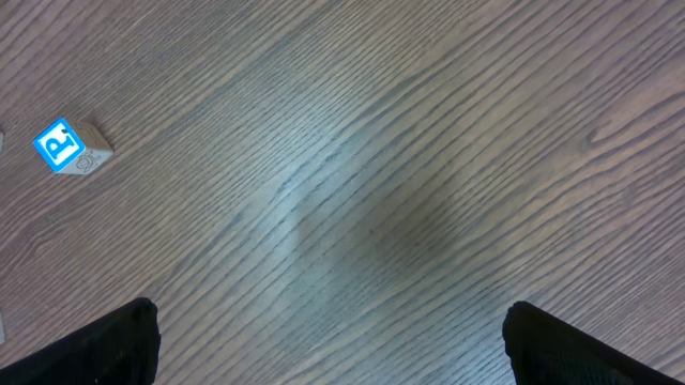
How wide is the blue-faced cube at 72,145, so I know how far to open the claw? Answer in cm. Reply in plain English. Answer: The width across the blue-faced cube at 72,145 works out to 4 cm.
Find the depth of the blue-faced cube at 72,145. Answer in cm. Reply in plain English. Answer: The blue-faced cube at 72,145 is at a depth of 25 cm.
